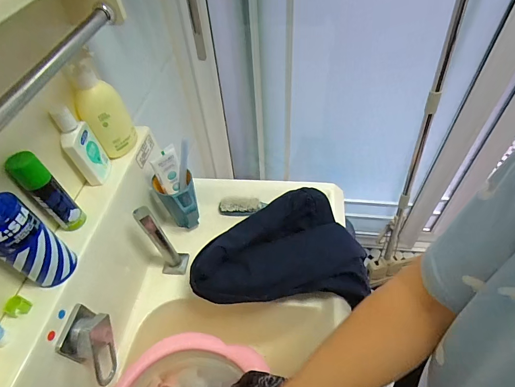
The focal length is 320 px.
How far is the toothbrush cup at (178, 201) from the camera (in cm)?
62.0
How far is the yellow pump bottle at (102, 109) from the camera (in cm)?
51.1
